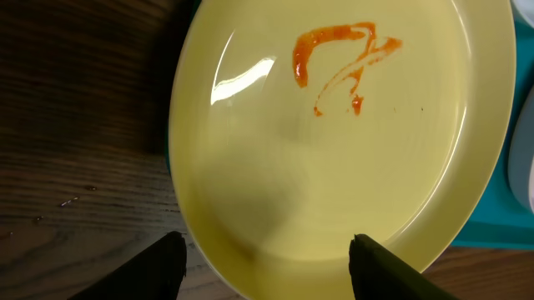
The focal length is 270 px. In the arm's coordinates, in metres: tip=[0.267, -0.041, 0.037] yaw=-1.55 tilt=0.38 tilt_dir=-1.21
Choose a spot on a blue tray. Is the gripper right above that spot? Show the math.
Blue tray: pixel (499, 225)
Going straight down, the gripper lands at: (241, 204)
Gap right in the picture ≈ 0.247 m
Gap up in the picture ≈ -0.079 m
Picture right, in the arm's axes = (cos(yaw), sin(yaw)) = (cos(-1.55), sin(-1.55)) = (0.021, -1.000)
Picture up, in the arm's axes = (-sin(yaw), cos(yaw)) = (1.000, 0.021)
Move = gap right × picture right + gap up × picture up = 0.247 × (0.021, -1.000) + (-0.079) × (1.000, 0.021) = (-0.074, -0.249) m
Target = tip + move = (0.267, -0.041) + (-0.074, -0.249) = (0.193, -0.290) m
Length of the move = √((-0.074)² + (-0.249)²) = 0.260 m
Lined up (within 0.02 m)? 0.260 ≥ 0.02, so no
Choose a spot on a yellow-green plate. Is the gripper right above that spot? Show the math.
Yellow-green plate: pixel (295, 179)
Going straight down, the gripper lands at: (241, 204)
Gap right in the picture ≈ 0.028 m
Gap up in the picture ≈ 0.006 m
Picture right, in the arm's axes = (cos(yaw), sin(yaw)) = (cos(-1.55), sin(-1.55)) = (0.021, -1.000)
Picture up, in the arm's axes = (-sin(yaw), cos(yaw)) = (1.000, 0.021)
Move = gap right × picture right + gap up × picture up = 0.028 × (0.021, -1.000) + 0.006 × (1.000, 0.021) = (0.007, -0.028) m
Target = tip + move = (0.267, -0.041) + (0.007, -0.028) = (0.274, -0.069) m
Length of the move = √(0.007² + (-0.028)²) = 0.029 m
Lined up (within 0.02 m)? 0.029 ≥ 0.02, so no
